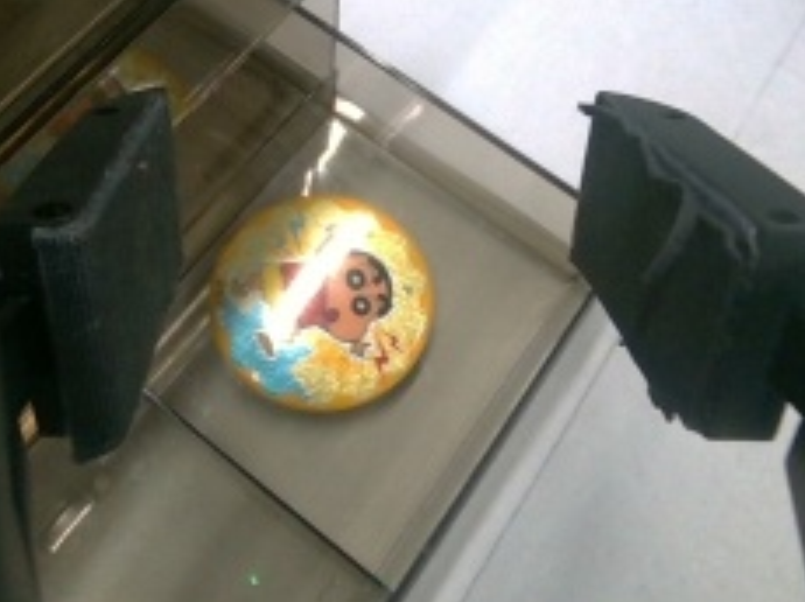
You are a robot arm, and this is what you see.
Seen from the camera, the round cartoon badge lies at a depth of 5.9 in.
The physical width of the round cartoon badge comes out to 1.7 in.
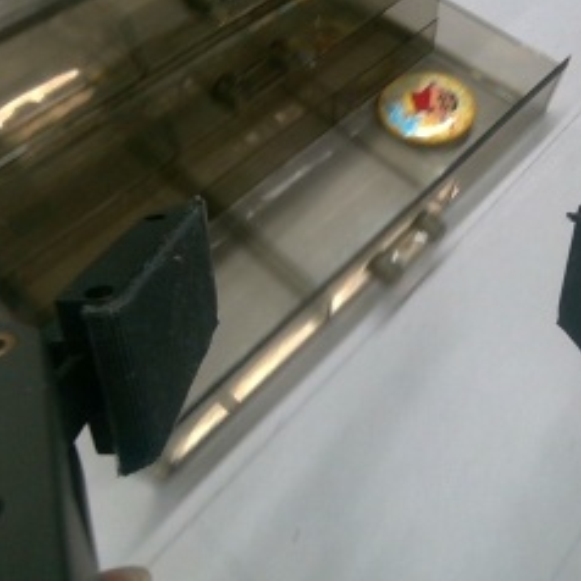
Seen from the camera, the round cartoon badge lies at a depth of 9.5 in.
